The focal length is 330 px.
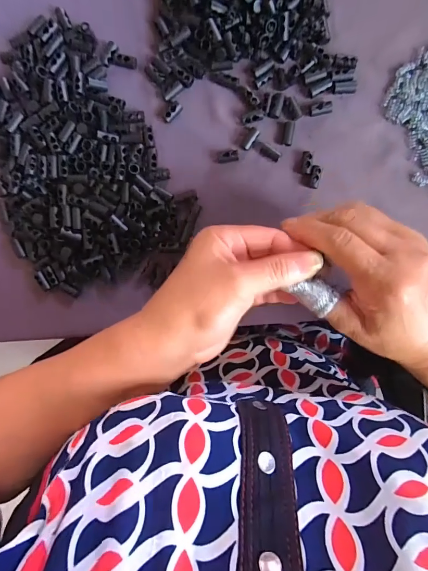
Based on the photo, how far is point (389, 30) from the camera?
0.276 m

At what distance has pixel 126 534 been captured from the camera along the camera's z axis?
14.4 centimetres

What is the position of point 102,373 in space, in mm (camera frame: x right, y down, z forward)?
(-70, 55, 208)

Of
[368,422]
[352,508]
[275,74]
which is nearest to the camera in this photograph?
[352,508]

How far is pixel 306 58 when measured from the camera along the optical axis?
0.900 feet

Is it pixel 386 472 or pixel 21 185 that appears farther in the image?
pixel 21 185

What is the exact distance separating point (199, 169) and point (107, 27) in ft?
0.812

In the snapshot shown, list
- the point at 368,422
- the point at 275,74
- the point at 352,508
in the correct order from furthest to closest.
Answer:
the point at 275,74
the point at 368,422
the point at 352,508

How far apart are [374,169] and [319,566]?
0.921ft

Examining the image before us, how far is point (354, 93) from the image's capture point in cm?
27.6

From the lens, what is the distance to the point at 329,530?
0.537ft

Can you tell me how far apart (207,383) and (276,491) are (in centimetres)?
10.1

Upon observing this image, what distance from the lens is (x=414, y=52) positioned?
10.68 inches

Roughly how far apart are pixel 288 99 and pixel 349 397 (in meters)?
0.244

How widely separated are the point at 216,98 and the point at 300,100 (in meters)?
0.071

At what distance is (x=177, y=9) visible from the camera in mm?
271

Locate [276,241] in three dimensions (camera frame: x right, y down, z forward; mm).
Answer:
(42, -30, 226)

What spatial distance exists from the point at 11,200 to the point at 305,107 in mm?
268

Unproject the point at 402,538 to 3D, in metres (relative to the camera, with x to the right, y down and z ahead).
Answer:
(0.088, 0.119, 0.156)

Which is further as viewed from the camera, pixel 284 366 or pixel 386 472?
pixel 284 366

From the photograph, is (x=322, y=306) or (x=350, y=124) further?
(x=350, y=124)

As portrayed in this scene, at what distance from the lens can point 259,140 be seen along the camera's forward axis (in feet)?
0.929

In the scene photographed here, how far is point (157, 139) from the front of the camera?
0.955 ft
